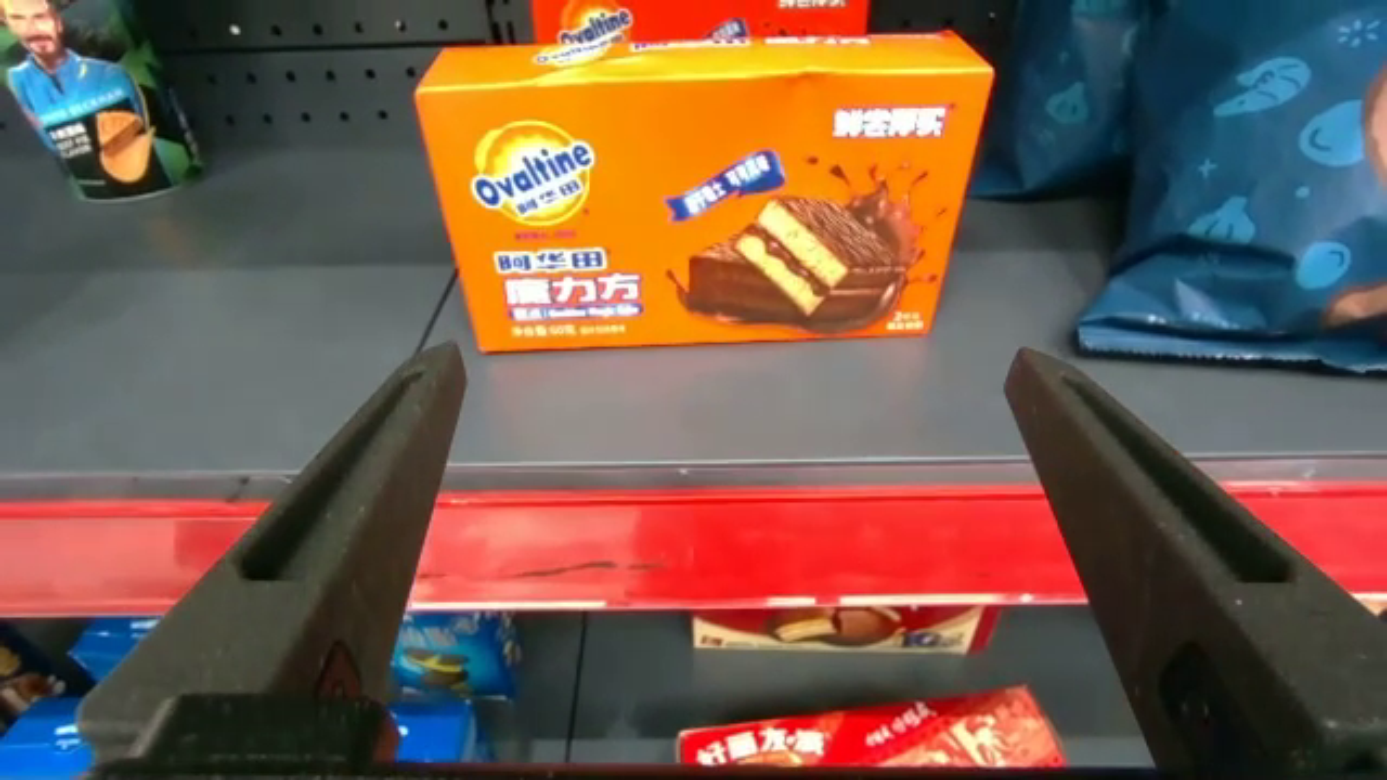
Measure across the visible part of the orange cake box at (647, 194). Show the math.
True span ≈ 17.7 cm
Opposite edges: (441, 200), (965, 185)
Span in the image = √((965 - 441)² + (200 - 185)²) = 524 px
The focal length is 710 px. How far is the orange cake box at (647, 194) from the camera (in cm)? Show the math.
Depth = focal length × true span / span in the image = 710 × 17.7 / 524 = 24.0 cm
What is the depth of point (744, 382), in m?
0.26
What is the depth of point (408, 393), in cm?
10.7
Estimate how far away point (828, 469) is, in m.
0.23
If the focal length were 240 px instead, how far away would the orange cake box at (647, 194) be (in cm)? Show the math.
Depth = focal length × true span / span in the image = 240 × 17.7 / 524 = 8.1 cm
